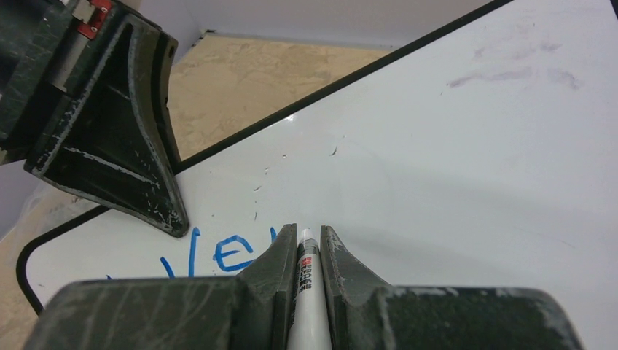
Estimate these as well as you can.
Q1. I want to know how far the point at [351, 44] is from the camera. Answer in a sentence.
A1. Relative to the camera, the point at [351, 44] sits at a depth of 23.2 in.

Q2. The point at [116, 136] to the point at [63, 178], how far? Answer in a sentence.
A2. In the real scene, the point at [116, 136] and the point at [63, 178] are separated by 1.4 in, point to point.

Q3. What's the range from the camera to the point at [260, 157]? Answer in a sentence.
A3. The point at [260, 157] lies at roughly 7.8 in from the camera.

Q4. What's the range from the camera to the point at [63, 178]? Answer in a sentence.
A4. The point at [63, 178] appears at a camera distance of 6.7 in.

